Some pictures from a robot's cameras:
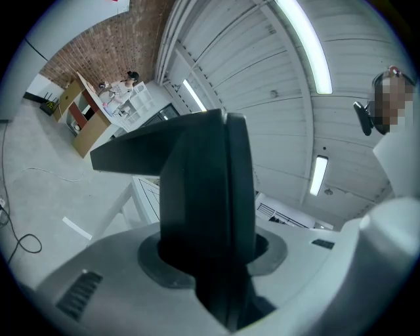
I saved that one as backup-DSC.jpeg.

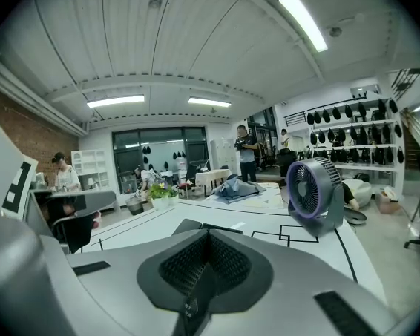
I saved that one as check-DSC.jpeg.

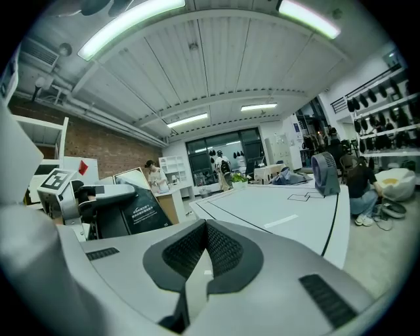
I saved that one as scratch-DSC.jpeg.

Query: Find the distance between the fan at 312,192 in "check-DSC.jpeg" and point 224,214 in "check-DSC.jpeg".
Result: I'd say 30.5 centimetres.
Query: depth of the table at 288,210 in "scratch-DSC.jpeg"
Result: I'd estimate 31.4 centimetres.
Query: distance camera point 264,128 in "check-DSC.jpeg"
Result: I'd say 583.5 centimetres.
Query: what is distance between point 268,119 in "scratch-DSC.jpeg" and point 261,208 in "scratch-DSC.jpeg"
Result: approx 518.6 centimetres
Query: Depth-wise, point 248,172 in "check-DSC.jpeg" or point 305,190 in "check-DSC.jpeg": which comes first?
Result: Point 305,190 in "check-DSC.jpeg" is closer to the camera.
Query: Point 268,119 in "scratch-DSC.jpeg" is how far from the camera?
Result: Approximately 398.3 centimetres.
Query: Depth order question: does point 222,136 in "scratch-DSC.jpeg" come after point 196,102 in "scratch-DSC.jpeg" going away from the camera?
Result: Yes.
